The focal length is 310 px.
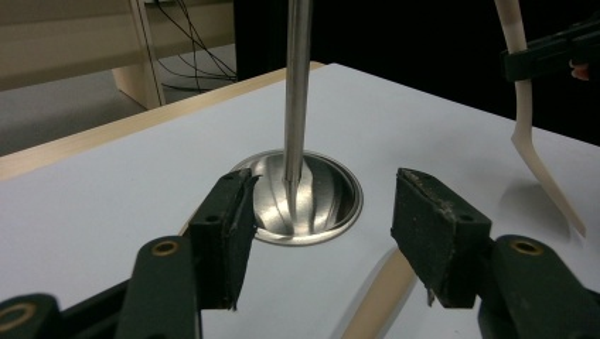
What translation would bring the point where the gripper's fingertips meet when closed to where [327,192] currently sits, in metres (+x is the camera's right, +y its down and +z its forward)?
(0.019, 0.016, 0.205)

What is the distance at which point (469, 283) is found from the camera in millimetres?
74

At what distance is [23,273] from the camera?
23.0cm

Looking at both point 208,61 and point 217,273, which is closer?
point 217,273

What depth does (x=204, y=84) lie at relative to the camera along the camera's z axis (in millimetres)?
2113

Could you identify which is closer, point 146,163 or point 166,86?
point 146,163

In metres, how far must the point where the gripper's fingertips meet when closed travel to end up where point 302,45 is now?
0.15

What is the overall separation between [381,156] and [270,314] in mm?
242

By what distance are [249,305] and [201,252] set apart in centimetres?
16.9

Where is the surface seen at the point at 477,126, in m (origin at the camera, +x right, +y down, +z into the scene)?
(0.270, -0.066, 0.465)

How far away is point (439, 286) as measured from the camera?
0.08 meters

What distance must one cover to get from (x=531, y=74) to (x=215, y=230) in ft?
0.96

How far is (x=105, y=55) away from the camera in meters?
1.41

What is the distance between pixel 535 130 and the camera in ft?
1.51

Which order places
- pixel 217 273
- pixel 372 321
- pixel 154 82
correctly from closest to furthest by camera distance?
pixel 217 273, pixel 372 321, pixel 154 82

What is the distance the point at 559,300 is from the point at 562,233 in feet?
1.07

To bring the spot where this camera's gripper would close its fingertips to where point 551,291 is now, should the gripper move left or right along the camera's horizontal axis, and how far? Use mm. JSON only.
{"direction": "right", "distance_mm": 35}

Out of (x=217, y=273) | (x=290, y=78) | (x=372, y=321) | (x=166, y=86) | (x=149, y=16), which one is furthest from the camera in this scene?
(x=166, y=86)

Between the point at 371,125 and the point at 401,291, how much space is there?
27.6 centimetres

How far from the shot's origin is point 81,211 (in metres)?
0.28

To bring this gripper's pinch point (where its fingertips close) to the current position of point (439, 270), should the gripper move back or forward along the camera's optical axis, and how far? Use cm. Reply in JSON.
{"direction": "back", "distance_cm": 3.7}

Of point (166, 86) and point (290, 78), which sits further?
point (166, 86)

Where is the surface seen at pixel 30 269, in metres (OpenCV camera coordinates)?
(-0.206, 0.076, 0.233)

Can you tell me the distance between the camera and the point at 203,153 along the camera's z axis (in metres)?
0.37

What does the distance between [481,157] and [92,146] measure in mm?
508

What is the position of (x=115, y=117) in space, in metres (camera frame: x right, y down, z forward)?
(-1.045, -0.295, 1.729)

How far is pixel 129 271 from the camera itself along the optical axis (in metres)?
0.24
